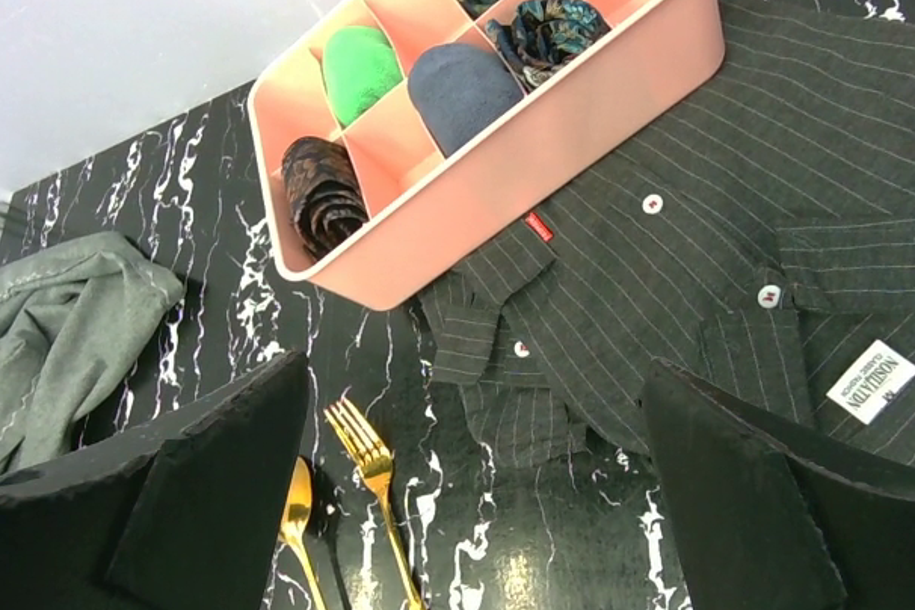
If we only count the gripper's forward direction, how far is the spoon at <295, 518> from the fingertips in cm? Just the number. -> 6.4
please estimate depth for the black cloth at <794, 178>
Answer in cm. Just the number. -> 29.6
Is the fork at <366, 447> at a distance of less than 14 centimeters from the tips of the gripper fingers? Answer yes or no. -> no
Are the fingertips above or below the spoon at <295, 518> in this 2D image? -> above
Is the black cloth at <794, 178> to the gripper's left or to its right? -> right
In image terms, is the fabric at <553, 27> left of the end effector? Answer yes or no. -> no
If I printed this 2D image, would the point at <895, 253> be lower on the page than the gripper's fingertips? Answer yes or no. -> no
